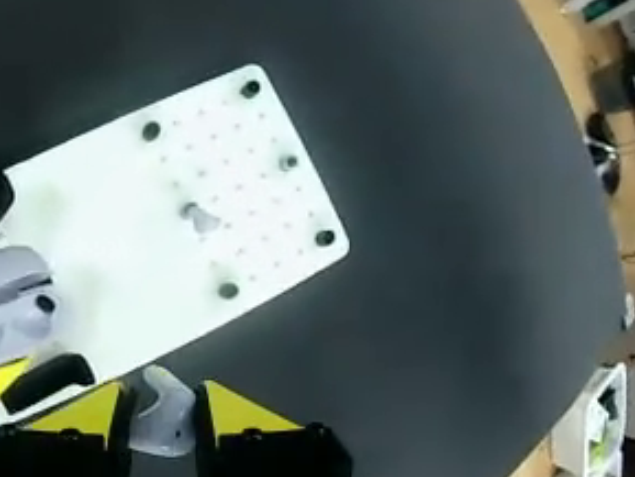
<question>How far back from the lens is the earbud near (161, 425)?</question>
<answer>10 cm.</answer>
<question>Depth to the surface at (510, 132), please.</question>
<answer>45 cm.</answer>
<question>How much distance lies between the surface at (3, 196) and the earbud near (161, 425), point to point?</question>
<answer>20 cm.</answer>
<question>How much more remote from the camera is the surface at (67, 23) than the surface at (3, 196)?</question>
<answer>6 cm.</answer>
